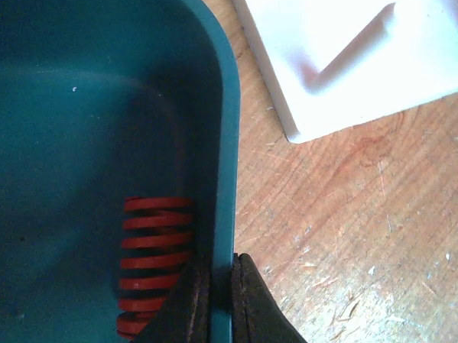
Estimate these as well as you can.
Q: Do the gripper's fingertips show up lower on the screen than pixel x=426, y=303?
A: no
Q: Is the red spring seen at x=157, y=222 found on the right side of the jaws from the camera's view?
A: no
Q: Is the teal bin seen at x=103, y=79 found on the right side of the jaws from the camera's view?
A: no
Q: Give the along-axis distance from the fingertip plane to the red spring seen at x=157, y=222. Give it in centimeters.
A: 1.9 cm
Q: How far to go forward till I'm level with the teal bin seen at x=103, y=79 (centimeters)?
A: 7.1 cm
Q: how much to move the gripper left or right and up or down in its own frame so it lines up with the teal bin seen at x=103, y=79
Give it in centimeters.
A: 5.6 cm left, 4.7 cm up
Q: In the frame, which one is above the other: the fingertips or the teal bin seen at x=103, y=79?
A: the teal bin seen at x=103, y=79
